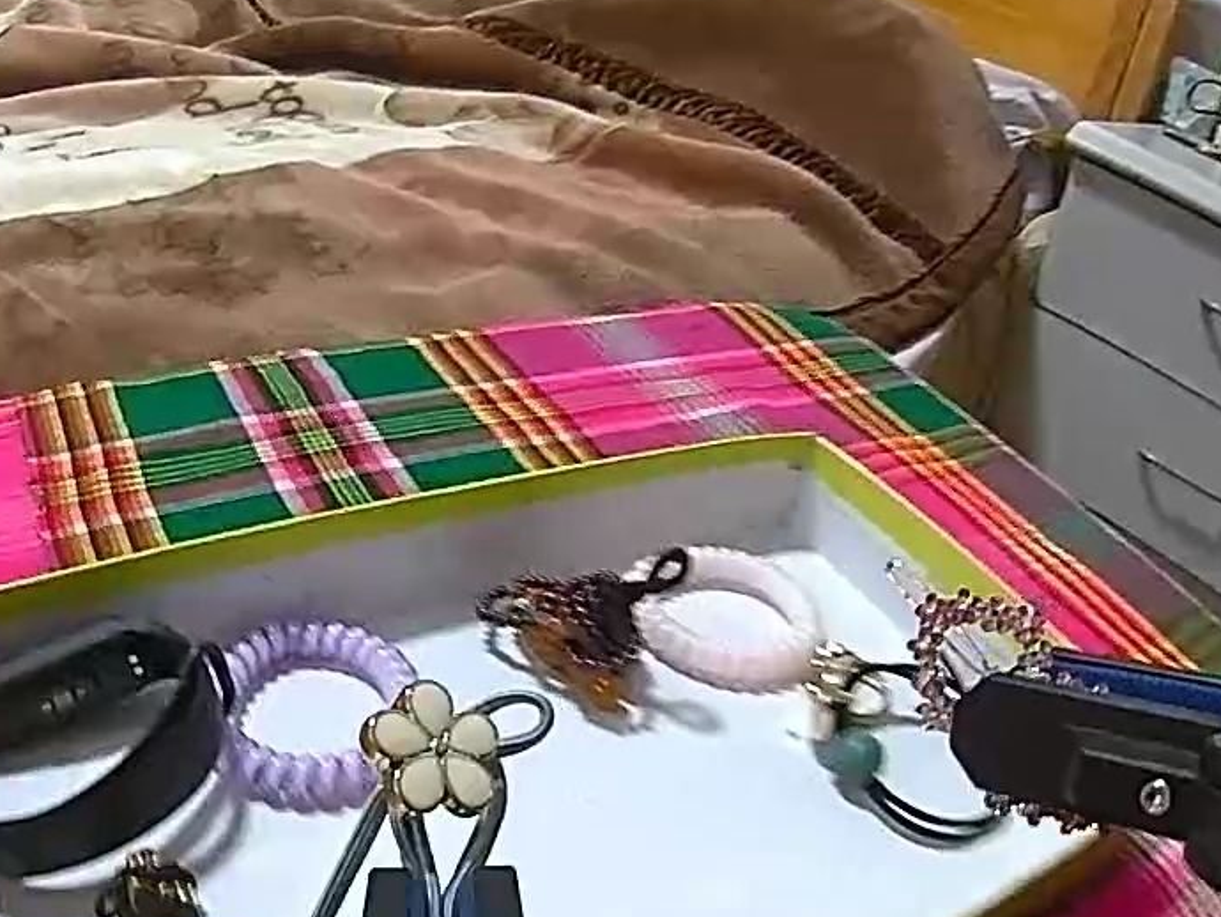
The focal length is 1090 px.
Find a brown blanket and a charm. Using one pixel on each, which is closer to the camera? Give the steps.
Brown blanket: at (15, 158), depth: about 67.7 cm
Charm: at (574, 629), depth: about 25.3 cm
Compare the depths: 25.3 < 67.7
Closer to the camera: charm
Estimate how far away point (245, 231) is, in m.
0.618
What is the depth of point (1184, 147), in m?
0.800
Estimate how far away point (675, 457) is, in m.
0.295
